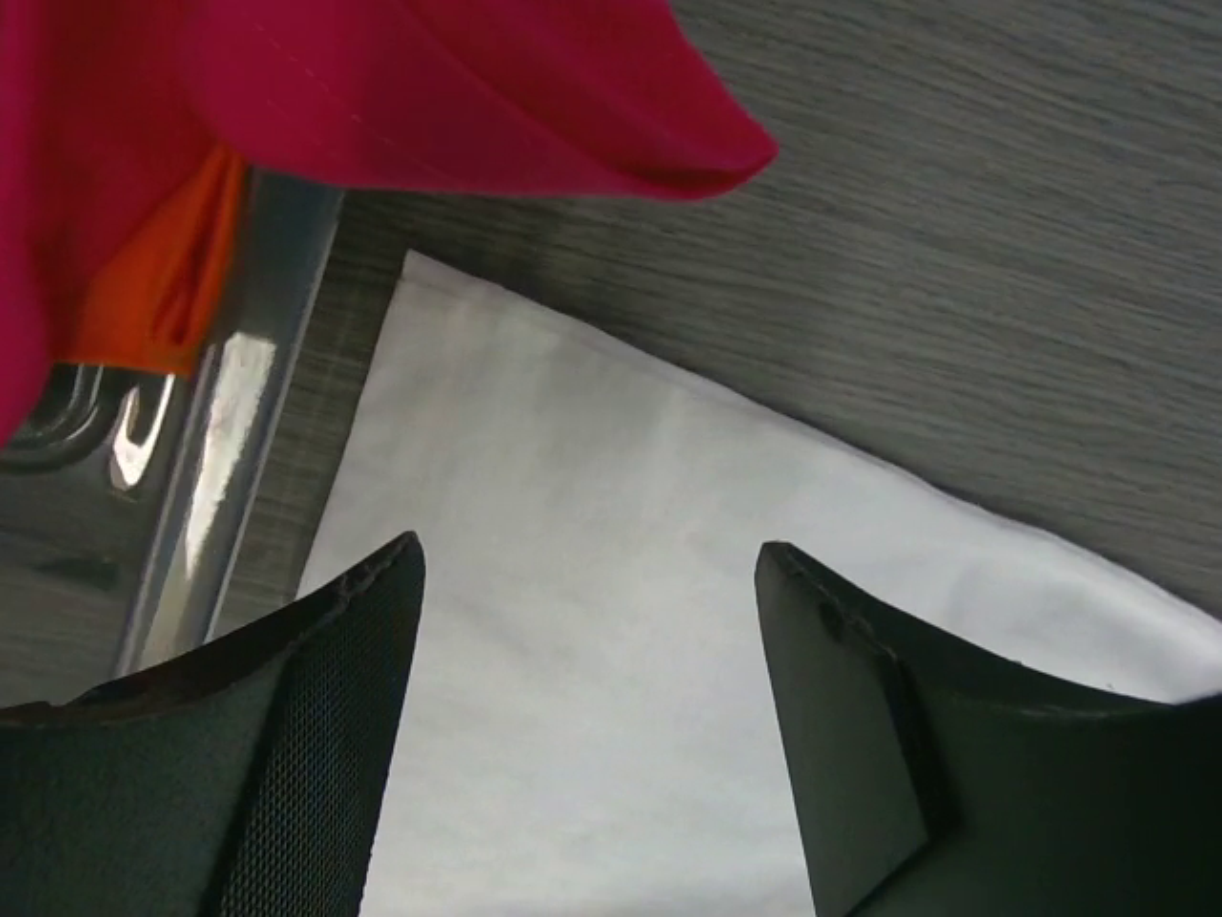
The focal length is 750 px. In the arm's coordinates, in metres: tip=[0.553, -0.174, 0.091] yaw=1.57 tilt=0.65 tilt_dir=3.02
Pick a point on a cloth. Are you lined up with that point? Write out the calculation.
Cloth: at (587, 765)
Spot straight below the gripper: (578, 478)
Error right in the image ≈ 0.003 m
Error up in the image ≈ -0.094 m
Image right, in the arm's axes = (cos(yaw), sin(yaw)) = (cos(1.57), sin(1.57)) = (0.001, 1.000)
Image up, in the arm's axes = (-sin(yaw), cos(yaw)) = (-1.000, 0.001)
Move = error right · image right + error up · image up = 0.003 · (0.001, 1.000) + (-0.094) · (-1.000, 0.001) = (0.094, 0.003) m
Goal = tip + move = (0.553, -0.174) + (0.094, 0.003) = (0.647, -0.171) m
Distance to move = √(0.094² + 0.003²) = 0.094 m
Lined up (within 0.02 m)? 0.094 ≥ 0.02, so no
